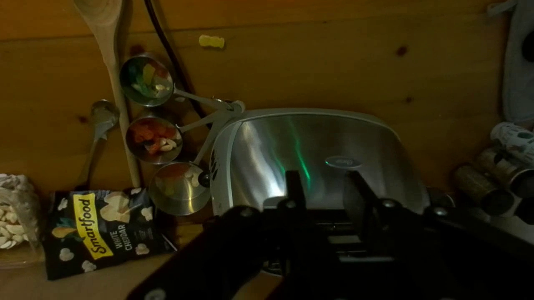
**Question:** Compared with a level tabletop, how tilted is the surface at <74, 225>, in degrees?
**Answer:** 38

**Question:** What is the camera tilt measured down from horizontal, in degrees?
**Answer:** 59

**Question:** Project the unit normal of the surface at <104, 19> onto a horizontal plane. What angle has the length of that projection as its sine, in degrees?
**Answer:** 19

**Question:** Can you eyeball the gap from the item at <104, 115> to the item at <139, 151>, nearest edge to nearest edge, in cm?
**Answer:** 1.6

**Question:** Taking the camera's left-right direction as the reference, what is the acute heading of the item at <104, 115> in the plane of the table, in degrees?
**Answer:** 63

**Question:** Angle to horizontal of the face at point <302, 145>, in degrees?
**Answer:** 83

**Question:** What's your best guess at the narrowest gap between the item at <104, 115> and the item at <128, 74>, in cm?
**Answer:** 2.2

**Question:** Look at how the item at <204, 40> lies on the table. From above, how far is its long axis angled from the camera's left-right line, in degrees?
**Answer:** 7

